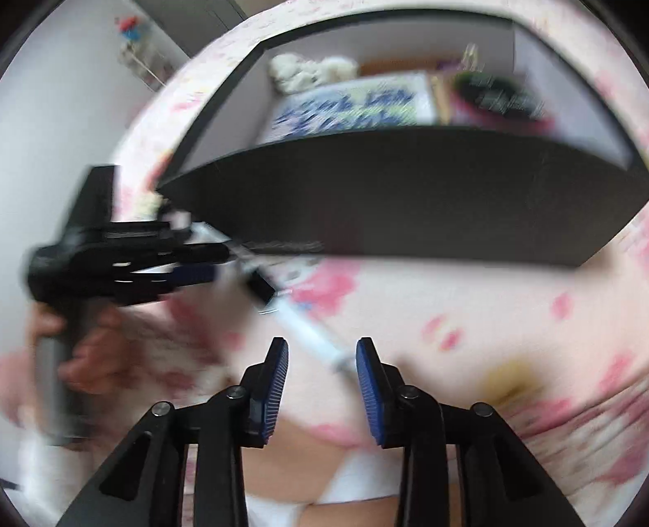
[request] Say how far the surface at x=506, y=340 is from the surface at x=394, y=353. I need it in millimeters. Number only.
[reply] 67
[request] I want to know how far the surface at x=125, y=219 is from the camera. I need it in millimeters. Number only.
[reply] 312
[request] What's the depth to the surface at x=391, y=380 (millimeters)? Number only.
[reply] 79
[request] Distance of the surface at x=394, y=353 from the lens (millimeters)? Number only.
[reply] 130
[request] What's the as-the-crow-flies distance from the surface at x=135, y=214 to the surface at x=264, y=330 (millimeters)? Number only.
[reply] 300
[request] For this image, determine the depth of the surface at x=506, y=340. I need it in millimeters. Number only.
[reply] 109
[request] Of the surface at x=135, y=214 and the surface at x=264, y=330, which is a longer way from the camera?
[reply] surface at x=135, y=214
[request] What's the spatial distance between the surface at x=125, y=219 and the surface at x=391, y=380 (millimeters)? Number only.
[reply] 432
